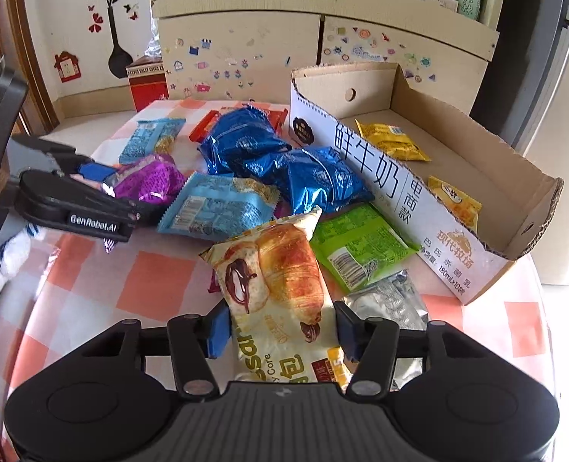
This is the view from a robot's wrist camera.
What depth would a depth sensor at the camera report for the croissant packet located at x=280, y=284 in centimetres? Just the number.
13
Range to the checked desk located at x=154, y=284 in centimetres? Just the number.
21
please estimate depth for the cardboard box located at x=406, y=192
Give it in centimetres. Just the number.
21
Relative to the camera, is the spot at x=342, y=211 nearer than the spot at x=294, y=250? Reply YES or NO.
NO
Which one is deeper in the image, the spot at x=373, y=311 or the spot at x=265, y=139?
spot at x=265, y=139
